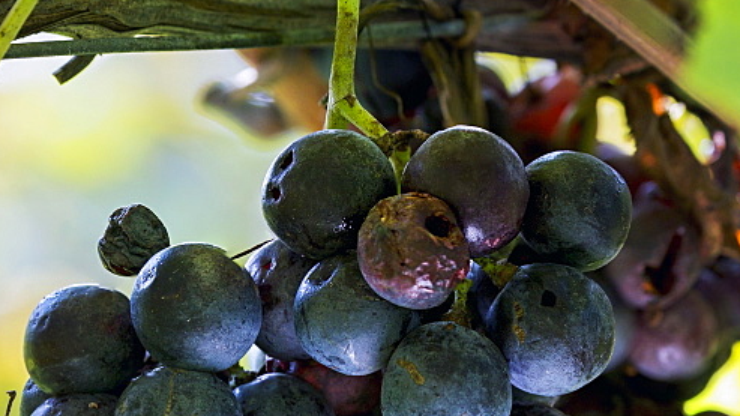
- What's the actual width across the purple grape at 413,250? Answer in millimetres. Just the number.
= 14
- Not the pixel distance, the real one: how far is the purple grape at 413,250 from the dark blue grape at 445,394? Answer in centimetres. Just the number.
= 1.8
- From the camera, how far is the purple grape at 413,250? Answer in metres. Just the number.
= 0.206
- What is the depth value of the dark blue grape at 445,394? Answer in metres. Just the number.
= 0.207
